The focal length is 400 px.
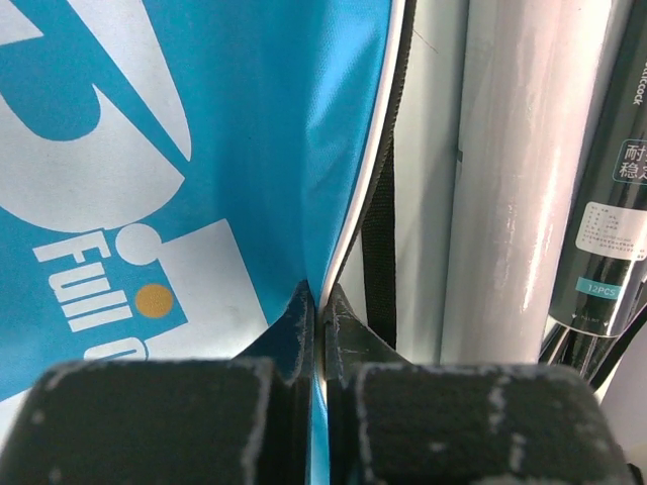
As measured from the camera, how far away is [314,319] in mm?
109

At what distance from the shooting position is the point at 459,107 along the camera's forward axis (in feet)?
0.764

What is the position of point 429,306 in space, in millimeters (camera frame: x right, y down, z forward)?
(71, 43, 276)

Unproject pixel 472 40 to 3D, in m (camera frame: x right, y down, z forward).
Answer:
(0.079, -0.111, 0.211)

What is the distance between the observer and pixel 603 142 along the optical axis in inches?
13.19

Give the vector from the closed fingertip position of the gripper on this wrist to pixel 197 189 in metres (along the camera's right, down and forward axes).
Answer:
(-0.049, -0.040, 0.007)

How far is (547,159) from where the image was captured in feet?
0.680

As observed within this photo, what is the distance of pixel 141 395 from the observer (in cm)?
3.3

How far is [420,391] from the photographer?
33mm

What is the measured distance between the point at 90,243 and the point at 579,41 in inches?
9.19

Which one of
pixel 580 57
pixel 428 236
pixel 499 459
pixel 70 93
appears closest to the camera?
pixel 499 459

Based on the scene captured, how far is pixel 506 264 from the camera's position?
23.3 cm

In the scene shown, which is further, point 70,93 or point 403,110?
point 403,110

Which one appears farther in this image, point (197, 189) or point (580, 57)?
point (580, 57)

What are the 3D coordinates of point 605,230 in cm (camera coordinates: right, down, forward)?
(24.1, -1.3, 34.0)

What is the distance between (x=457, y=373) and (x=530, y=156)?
0.206 meters

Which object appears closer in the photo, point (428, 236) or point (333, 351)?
point (333, 351)

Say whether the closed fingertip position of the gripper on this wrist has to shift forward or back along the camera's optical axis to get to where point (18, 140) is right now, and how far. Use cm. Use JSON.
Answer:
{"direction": "back", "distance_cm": 2.3}

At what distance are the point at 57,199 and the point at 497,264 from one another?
221 millimetres

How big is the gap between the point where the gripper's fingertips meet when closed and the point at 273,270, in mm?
34

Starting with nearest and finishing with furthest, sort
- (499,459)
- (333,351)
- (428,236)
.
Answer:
(499,459) < (333,351) < (428,236)

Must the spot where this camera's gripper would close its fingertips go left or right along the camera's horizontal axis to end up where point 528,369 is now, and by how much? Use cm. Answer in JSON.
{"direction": "right", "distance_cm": 2.0}

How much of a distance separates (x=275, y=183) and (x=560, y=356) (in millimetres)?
439

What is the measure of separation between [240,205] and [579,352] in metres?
0.444

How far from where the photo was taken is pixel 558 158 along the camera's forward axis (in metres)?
0.209

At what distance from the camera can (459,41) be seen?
0.710 feet

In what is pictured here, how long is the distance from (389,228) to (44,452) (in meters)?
0.201
